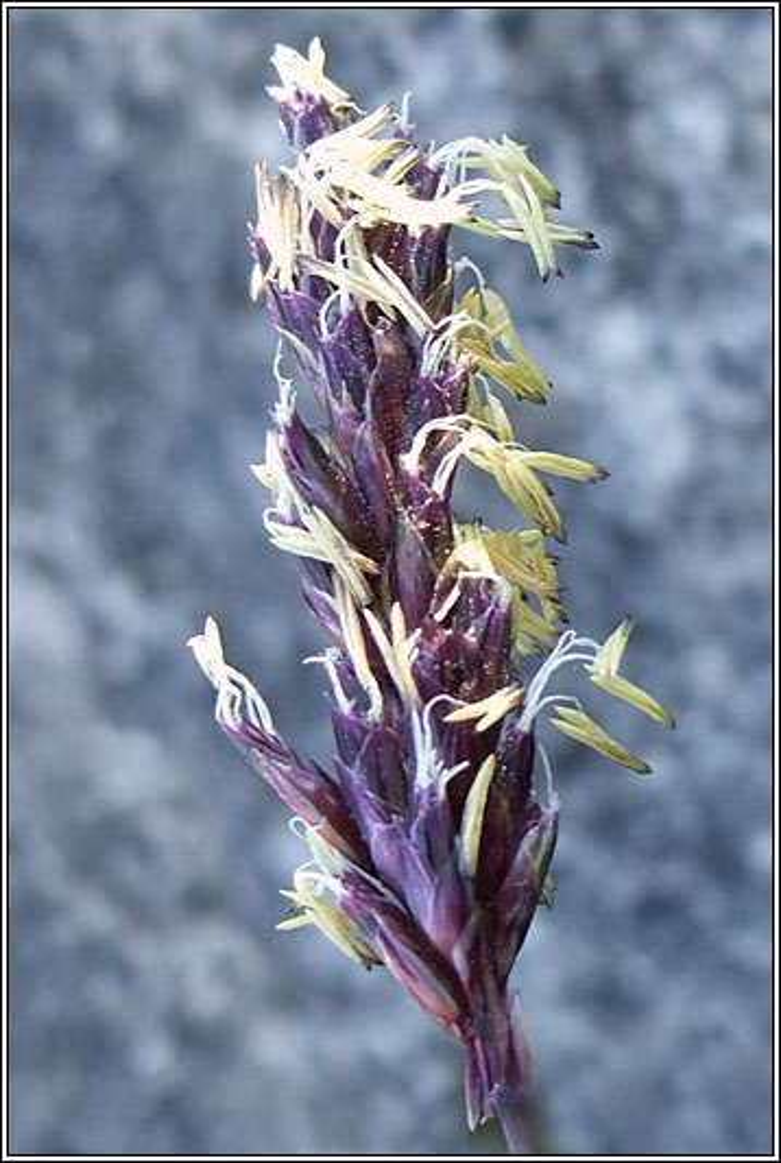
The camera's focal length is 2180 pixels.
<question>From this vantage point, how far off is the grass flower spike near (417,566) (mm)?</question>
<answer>Roughly 45mm</answer>
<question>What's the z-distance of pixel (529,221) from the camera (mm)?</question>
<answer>Roughly 47mm</answer>
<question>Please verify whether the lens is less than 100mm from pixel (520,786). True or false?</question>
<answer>True</answer>
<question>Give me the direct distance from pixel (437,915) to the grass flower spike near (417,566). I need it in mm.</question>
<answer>Roughly 7mm</answer>
